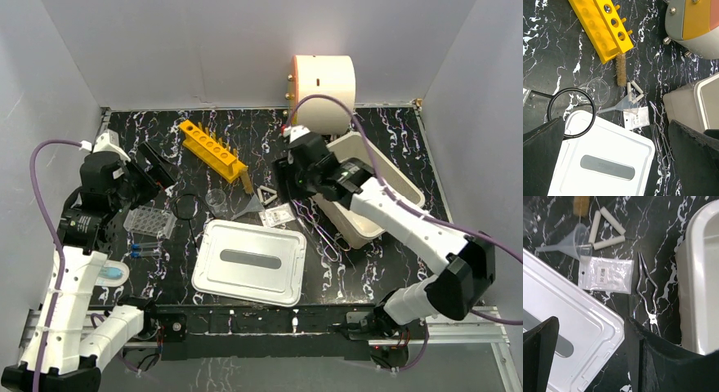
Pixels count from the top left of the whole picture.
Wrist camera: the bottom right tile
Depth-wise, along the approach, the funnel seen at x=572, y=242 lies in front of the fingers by 190 mm.
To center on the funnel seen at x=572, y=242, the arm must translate left.
